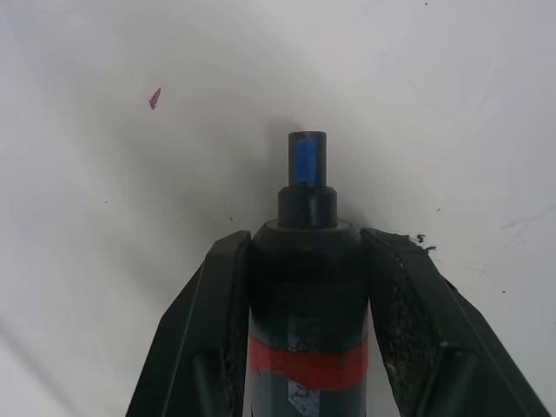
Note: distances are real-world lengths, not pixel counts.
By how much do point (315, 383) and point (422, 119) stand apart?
80 mm

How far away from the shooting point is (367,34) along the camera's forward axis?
10.2 cm

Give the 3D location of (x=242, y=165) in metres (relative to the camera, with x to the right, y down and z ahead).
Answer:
(-0.011, -0.014, 0.110)

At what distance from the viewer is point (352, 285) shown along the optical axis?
87mm

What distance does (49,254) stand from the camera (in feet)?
0.42

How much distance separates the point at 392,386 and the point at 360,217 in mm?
46

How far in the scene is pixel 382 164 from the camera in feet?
0.34

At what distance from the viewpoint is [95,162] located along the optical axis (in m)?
0.12

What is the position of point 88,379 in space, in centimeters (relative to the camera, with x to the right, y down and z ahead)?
(-7.6, 6.8, 13.6)

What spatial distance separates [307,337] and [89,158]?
0.10 m

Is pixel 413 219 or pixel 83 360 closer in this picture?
pixel 413 219

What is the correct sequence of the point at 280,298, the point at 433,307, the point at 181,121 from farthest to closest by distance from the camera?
the point at 181,121 → the point at 280,298 → the point at 433,307

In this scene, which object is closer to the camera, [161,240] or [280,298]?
[280,298]

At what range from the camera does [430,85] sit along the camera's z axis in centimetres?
10.1

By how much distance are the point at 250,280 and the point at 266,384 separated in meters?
0.03

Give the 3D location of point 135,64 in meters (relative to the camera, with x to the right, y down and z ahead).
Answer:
(-0.048, -0.049, 0.114)

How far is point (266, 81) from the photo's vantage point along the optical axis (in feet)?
0.35

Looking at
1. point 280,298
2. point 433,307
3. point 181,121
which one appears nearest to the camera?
point 433,307

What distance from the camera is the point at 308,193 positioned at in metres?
0.09

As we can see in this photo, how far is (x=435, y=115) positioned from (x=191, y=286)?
0.276ft

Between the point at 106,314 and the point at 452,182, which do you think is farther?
the point at 106,314

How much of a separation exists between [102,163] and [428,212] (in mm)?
110

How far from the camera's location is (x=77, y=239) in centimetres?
12.6
